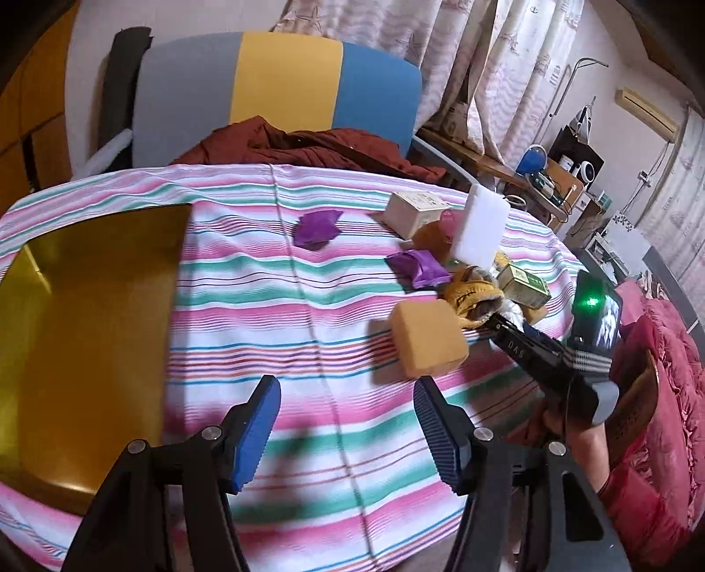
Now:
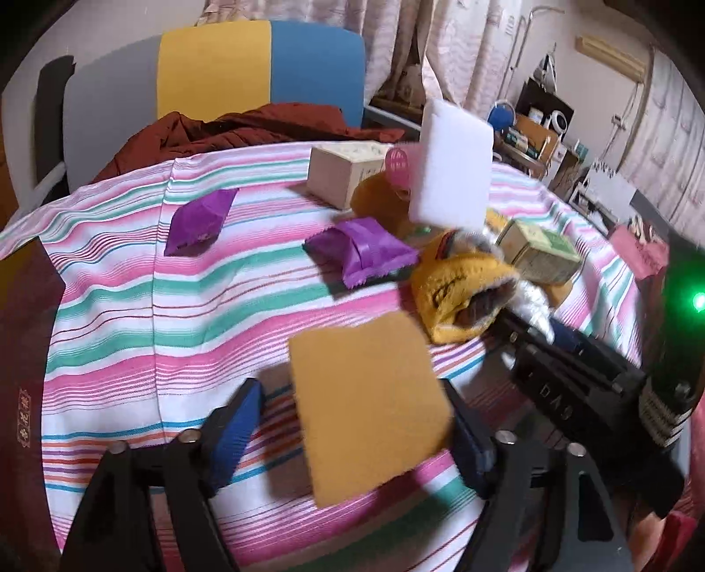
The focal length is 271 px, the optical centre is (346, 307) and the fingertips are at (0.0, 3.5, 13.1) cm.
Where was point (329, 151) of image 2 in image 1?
[404, 199]
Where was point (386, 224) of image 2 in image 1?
[435, 256]
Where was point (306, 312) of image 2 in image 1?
[392, 297]
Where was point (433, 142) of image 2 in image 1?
[472, 212]
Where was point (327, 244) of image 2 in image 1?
[402, 262]
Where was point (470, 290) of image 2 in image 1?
[477, 299]
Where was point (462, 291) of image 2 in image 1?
[473, 298]
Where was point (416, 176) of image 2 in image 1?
[459, 232]
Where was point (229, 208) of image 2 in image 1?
[335, 223]
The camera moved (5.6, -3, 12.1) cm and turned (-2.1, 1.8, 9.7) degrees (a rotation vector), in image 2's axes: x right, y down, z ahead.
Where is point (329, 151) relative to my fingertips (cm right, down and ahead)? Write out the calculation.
Same point in image 1: (404, 199)
Lens distortion: too large to triangulate
Estimated depth ≈ 20.9 cm
Right of the camera ≈ -1.5 cm
Down from the camera ≈ -13.7 cm
Offset = (right, down, depth) - fingertips = (-1.5, -13.7, 20.9) - (0.0, 3.5, 13.1) = (-1.5, -17.2, 7.8) cm
Between the fingers? no
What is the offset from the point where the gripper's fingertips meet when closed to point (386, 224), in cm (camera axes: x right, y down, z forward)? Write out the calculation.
Same point in image 1: (435, 256)
Lens distortion: too large to triangulate
Estimated depth ≈ 19.6 cm
Right of the camera ≈ 3.0 cm
Down from the camera ≈ -6.3 cm
Offset = (right, down, depth) - fingertips = (3.0, -6.3, 19.6) - (0.0, 3.5, 13.1) = (3.0, -9.8, 6.5) cm
Between the fingers? no
